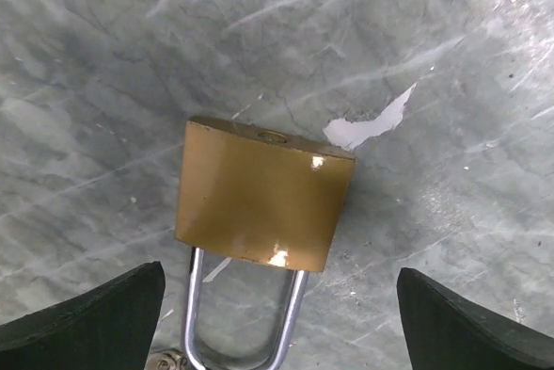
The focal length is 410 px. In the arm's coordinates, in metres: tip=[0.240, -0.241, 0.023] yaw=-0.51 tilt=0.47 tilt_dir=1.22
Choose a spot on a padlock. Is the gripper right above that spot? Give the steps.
Padlock: at (261, 201)
Going straight down, the gripper lands at: (280, 276)
Error right in the picture ≈ -0.006 m
Error up in the picture ≈ 0.030 m
Picture right, in the arm's axes = (cos(yaw), sin(yaw)) = (cos(-0.51), sin(-0.51)) = (0.873, -0.488)
Picture up, in the arm's axes = (-sin(yaw), cos(yaw)) = (0.488, 0.873)
Move = error right × picture right + error up × picture up = -0.006 × (0.873, -0.488) + 0.030 × (0.488, 0.873) = (0.009, 0.029) m
Target = tip + move = (0.240, -0.241) + (0.009, 0.029) = (0.249, -0.212) m
Distance to move = √(0.009² + 0.029²) = 0.030 m
Lined up (within 0.02 m)? 0.030 ≥ 0.02, so no
